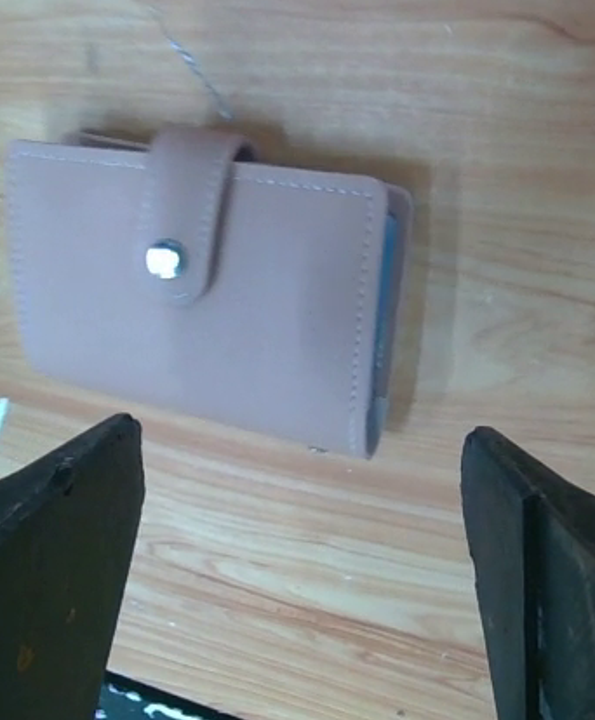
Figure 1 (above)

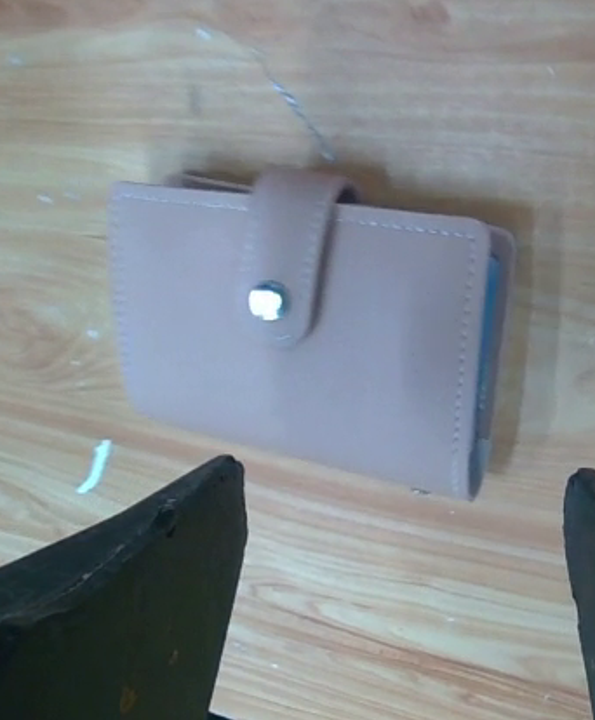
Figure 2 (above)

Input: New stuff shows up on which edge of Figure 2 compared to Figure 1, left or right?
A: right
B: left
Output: B
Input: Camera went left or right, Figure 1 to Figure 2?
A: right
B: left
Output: B
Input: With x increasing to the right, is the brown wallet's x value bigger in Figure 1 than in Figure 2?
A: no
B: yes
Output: A
